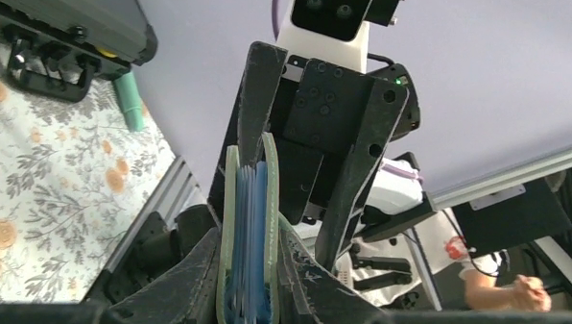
- How far away from the viewer does pixel (x=457, y=219) sit in inches? Return JSON.
- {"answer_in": 40.0}
- Of pixel (x=98, y=169) and pixel (x=252, y=146), which has the smaller depth? Return JSON.
- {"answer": "pixel (x=252, y=146)"}
- Guess how far pixel (x=211, y=244) is from the lens. Use inches. Return JSON.
- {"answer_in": 4.7}
- How far back from the lens is pixel (x=189, y=238) in inches? Return JSON.
- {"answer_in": 20.6}
- Please tell me the depth of pixel (x=59, y=236) as seen from the camera. Use inches. Return JSON.
- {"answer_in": 17.9}
- How far off is pixel (x=168, y=243) from whoever took this picture in inches? Return JSON.
- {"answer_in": 21.8}
- So how far is pixel (x=98, y=169) from pixel (x=457, y=219) in inches? Return JSON.
- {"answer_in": 32.4}
